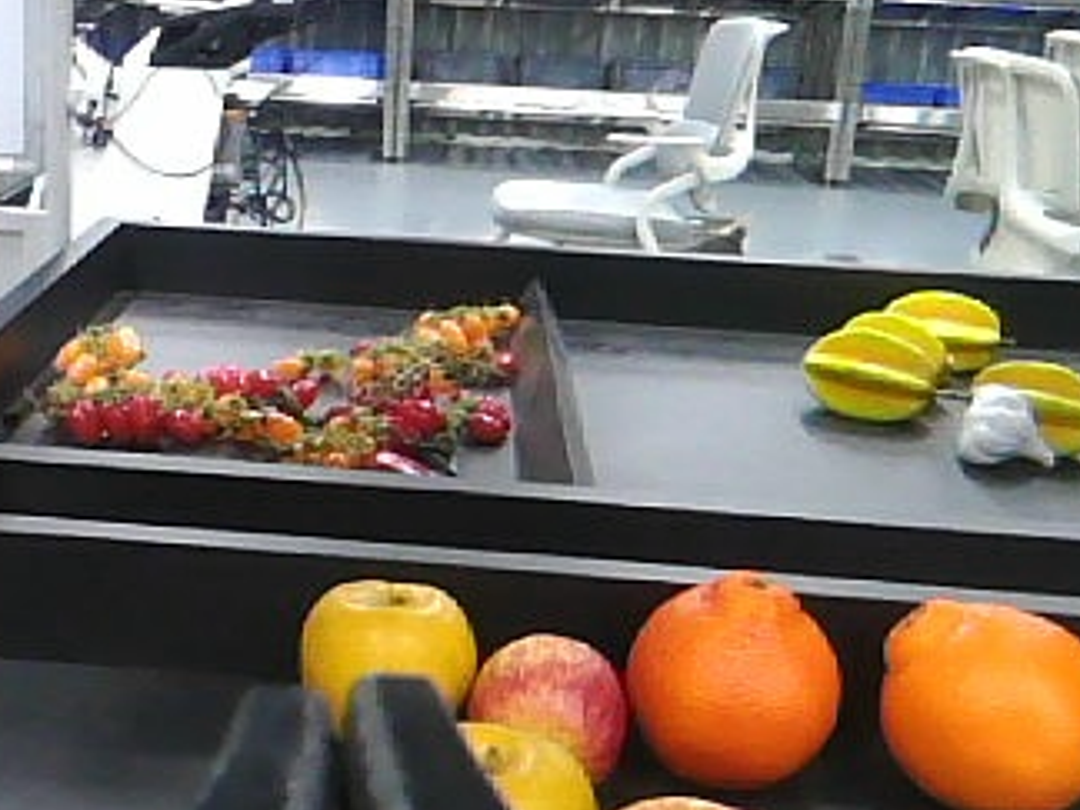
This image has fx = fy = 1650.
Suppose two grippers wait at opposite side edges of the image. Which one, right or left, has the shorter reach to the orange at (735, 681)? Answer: right
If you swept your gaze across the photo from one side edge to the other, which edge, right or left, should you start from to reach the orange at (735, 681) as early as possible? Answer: right
